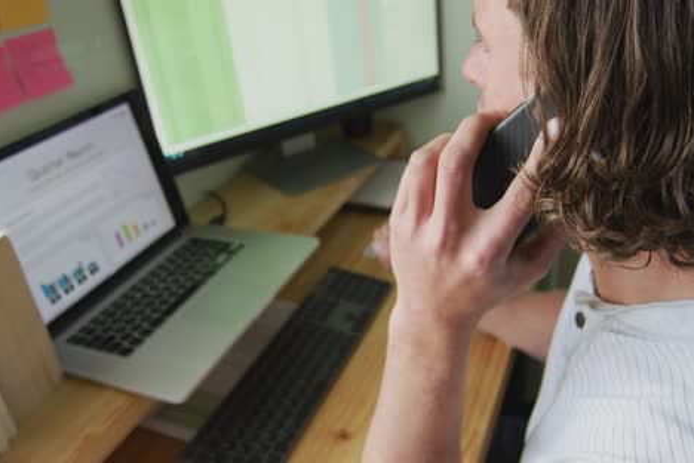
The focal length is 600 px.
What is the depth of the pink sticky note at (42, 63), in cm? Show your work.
Opposite edges: (25, 34), (50, 94)
Real size ≈ 8.9 cm
Apparent size = √((50 - 25)² + (94 - 34)²) = 65 px
Distance = focal length × real size / apparent size = 600 × 8.9 / 65 = 82.2 cm
